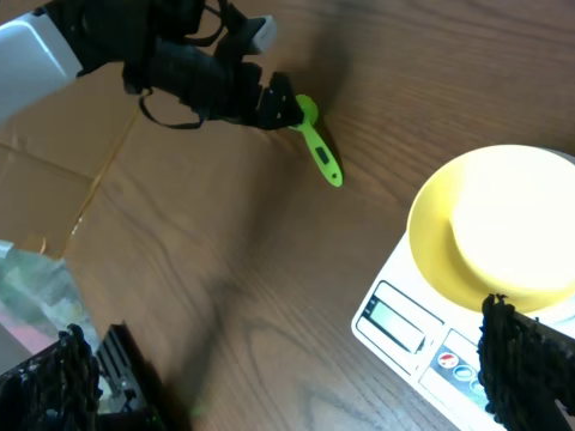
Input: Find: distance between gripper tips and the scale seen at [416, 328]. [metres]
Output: about 0.274 m
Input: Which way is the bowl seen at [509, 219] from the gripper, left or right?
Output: right
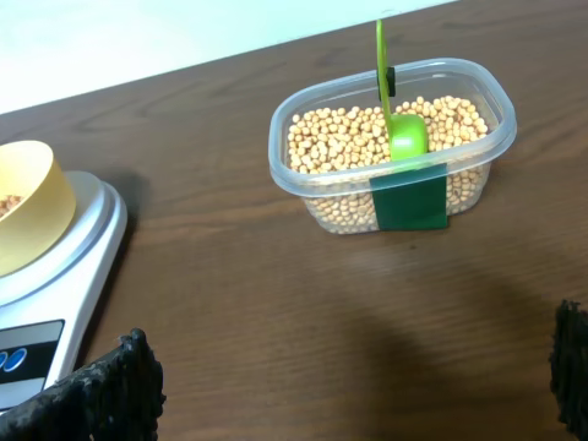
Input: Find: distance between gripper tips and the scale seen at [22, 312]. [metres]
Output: about 0.295 m
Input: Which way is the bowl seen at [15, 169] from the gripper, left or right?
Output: left
